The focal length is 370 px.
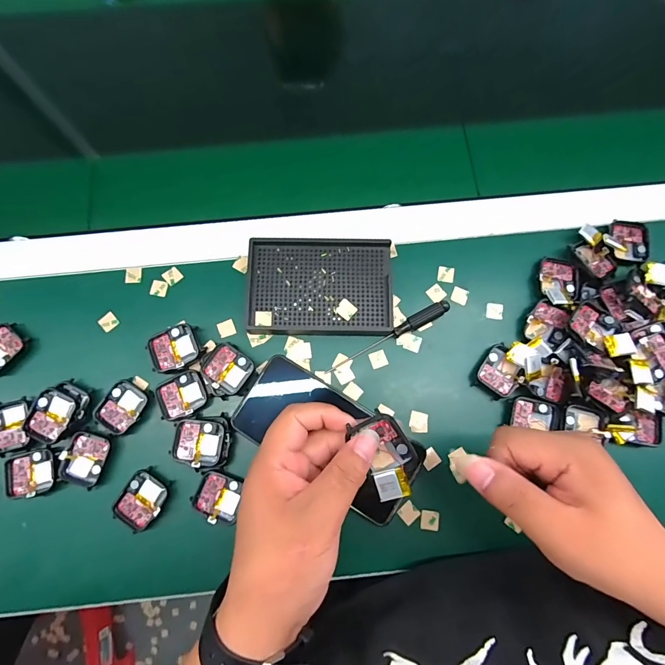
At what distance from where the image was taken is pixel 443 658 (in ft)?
0.71

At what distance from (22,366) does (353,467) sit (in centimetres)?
33.8

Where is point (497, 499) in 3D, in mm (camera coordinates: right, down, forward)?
(95, 96, 211)

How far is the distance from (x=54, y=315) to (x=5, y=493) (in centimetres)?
16.3

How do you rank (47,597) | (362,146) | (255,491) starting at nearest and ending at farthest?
(255,491) → (47,597) → (362,146)

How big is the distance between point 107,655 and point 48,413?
0.86 meters

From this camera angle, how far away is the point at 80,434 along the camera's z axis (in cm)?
32.7

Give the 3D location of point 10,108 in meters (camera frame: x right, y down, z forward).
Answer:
(-0.578, -0.402, 0.657)

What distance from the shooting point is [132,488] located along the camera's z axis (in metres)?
0.32

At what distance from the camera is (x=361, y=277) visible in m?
0.35

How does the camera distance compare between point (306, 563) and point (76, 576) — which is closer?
point (306, 563)

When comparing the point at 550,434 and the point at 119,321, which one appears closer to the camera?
the point at 550,434

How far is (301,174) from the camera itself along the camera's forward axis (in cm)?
49.1

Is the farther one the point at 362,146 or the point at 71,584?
the point at 362,146

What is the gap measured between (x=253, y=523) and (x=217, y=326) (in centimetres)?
19.4

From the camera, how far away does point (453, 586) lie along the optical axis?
0.896 ft

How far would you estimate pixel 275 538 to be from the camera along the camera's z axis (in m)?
0.21

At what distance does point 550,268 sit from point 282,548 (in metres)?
0.34

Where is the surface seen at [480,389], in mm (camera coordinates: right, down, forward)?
(139, 53, 345)

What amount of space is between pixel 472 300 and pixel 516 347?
0.201 ft

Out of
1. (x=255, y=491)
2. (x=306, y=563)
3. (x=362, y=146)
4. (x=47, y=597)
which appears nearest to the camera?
(x=306, y=563)

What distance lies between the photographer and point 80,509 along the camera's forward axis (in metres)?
0.32

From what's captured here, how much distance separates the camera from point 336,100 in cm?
87.0
